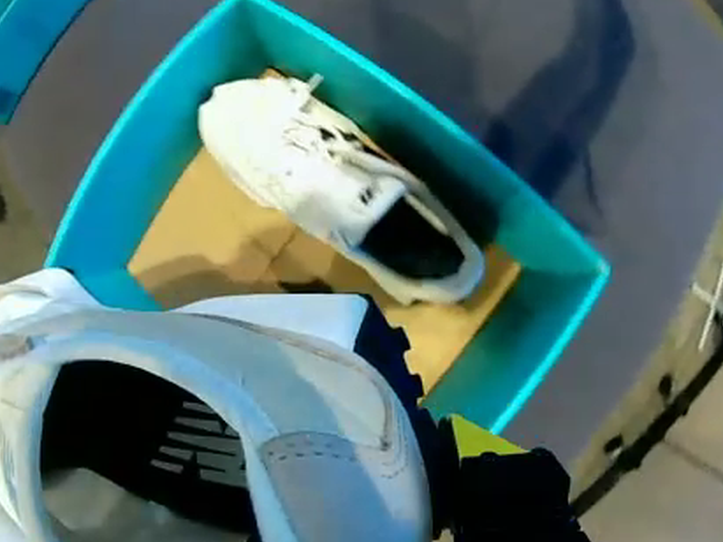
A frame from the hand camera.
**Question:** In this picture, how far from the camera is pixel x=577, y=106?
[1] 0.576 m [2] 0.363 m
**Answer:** 2

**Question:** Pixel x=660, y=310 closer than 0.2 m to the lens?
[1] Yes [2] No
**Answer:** 2

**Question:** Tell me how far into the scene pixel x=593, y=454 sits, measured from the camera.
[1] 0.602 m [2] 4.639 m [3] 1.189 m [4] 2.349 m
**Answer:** 3

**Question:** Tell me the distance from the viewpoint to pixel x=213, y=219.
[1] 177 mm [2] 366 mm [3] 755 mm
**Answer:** 2

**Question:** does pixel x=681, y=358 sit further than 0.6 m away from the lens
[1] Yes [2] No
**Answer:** 1

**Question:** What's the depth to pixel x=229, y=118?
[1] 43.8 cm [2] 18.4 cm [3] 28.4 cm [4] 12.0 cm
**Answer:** 3

